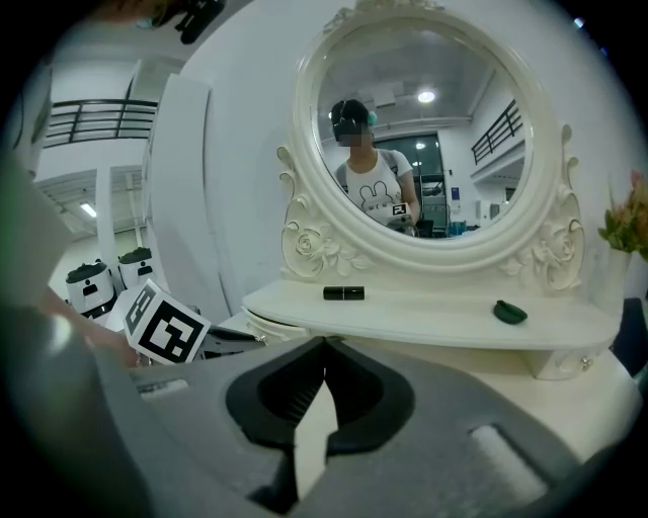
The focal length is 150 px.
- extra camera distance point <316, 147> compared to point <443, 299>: 2.1 inches.
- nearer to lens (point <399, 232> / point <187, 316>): Point <187, 316>.
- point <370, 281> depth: 11.7 inches.
